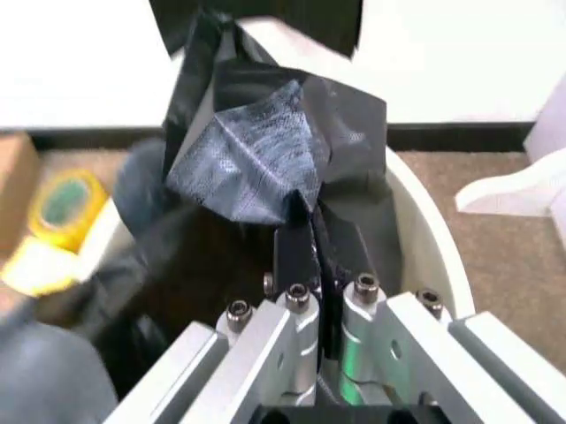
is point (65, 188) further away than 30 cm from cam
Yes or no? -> Yes.
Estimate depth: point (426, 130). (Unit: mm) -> 559
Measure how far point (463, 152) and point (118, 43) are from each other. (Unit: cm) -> 67.6
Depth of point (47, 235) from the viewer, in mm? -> 496
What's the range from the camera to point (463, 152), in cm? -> 58.1
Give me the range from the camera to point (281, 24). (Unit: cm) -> 44.3
